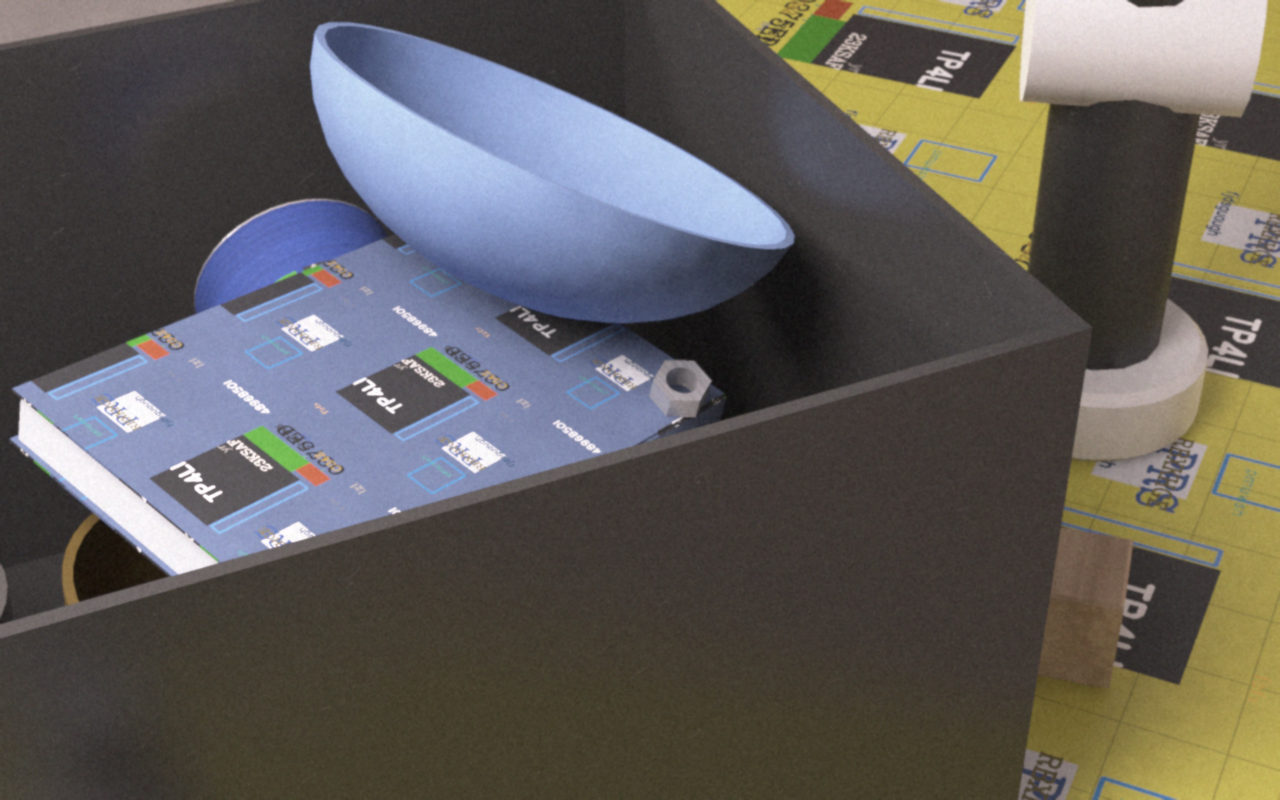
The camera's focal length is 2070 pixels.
Distance, the block at (1085, 607) to the nut at (682, 377) in m? No need to be exact. 0.19 m.
How long would a straight line from the book at (335, 407) to the bowl at (523, 210) be in m? No need to be exact. 0.08 m.
Determine the distance from point (440, 246) to point (936, 661). I need it in m. No need to be exact. 0.19 m.
Is point (67, 222) more remote from the camera than the book at (335, 407)? Yes.
